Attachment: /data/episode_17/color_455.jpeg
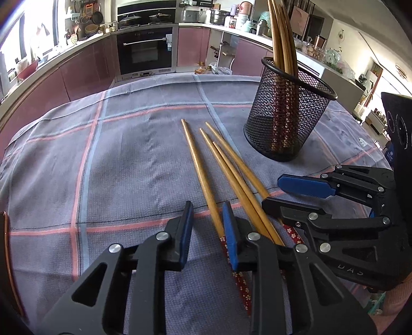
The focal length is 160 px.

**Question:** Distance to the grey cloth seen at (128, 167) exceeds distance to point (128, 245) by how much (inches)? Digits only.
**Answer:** 1.6

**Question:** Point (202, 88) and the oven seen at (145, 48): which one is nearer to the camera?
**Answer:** point (202, 88)

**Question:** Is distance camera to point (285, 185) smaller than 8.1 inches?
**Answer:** yes

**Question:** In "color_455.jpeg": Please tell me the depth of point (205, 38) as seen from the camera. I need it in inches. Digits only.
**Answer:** 62.0

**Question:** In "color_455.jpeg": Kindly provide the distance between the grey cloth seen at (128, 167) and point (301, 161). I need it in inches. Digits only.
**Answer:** 7.7

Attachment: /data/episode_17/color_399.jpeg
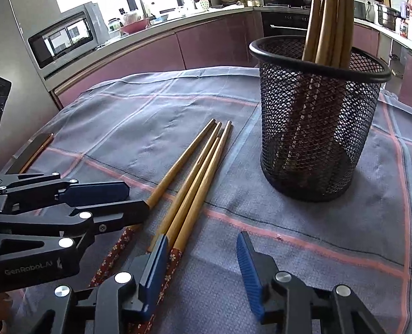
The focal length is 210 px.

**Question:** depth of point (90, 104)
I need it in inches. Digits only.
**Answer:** 13.5

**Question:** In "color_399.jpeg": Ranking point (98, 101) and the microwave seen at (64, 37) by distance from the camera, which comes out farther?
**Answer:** microwave seen at (64, 37)

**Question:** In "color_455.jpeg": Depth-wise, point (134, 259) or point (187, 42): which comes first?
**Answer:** point (134, 259)

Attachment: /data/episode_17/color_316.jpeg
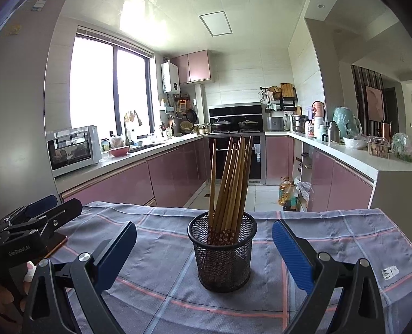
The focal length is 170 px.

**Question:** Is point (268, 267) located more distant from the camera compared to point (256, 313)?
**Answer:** yes

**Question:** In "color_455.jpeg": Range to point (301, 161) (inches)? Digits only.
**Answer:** 6.8

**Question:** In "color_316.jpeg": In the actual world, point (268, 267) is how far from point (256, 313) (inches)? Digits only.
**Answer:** 3.5

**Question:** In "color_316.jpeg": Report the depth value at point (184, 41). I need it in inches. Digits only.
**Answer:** 76.6

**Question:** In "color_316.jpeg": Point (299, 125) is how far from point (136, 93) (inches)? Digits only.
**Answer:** 84.9

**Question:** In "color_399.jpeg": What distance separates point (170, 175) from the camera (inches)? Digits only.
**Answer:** 6.7

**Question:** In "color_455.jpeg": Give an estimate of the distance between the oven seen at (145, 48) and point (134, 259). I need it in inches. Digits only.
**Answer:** 91.1

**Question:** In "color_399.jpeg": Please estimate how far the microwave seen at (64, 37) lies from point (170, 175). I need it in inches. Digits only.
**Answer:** 35.7

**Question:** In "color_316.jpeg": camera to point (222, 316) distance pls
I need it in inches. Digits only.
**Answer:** 5.6

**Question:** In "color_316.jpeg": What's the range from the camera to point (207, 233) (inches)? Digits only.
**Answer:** 8.7

